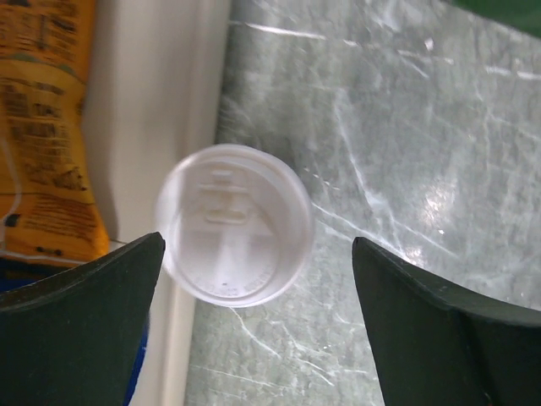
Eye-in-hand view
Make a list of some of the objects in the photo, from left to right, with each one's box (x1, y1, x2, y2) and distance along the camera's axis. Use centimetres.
1. orange snack bag: [0, 0, 109, 266]; 25.6 cm
2. white tray: [83, 0, 230, 406]; 25.8 cm
3. white plastic cup: [156, 145, 314, 307]; 16.8 cm

